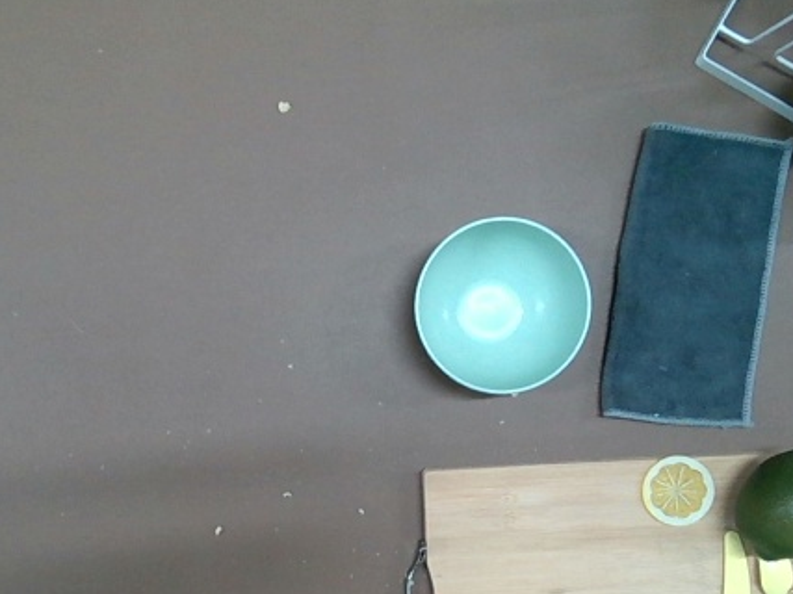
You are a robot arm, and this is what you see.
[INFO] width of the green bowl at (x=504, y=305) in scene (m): 0.133
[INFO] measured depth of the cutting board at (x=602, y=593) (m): 0.594
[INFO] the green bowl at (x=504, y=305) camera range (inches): 23.0
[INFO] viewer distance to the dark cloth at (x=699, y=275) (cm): 58.3
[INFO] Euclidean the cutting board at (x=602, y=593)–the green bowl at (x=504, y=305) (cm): 25.2
